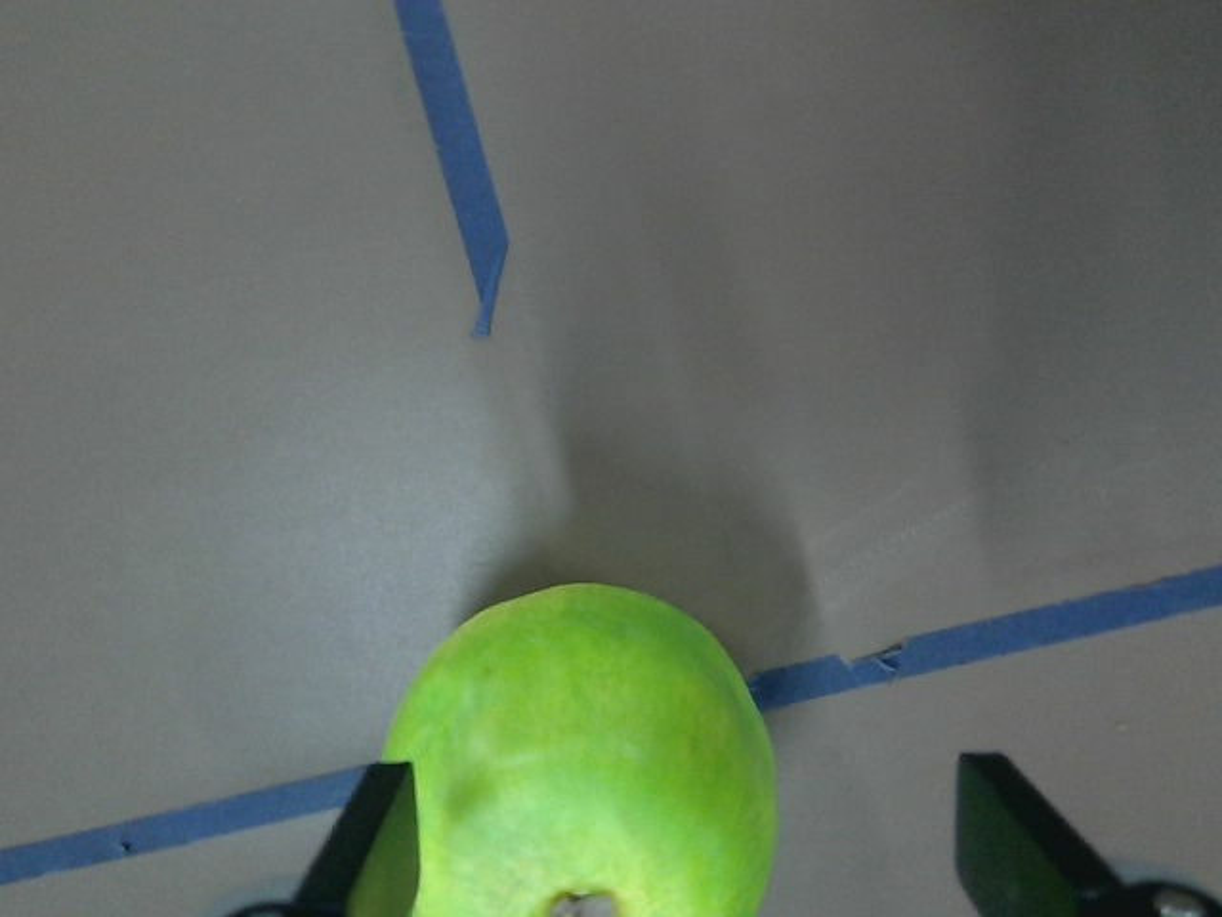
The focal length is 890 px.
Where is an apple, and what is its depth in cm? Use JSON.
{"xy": [585, 755], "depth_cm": 15.1}
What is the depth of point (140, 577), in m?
0.22
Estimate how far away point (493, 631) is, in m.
0.17
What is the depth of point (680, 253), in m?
0.19
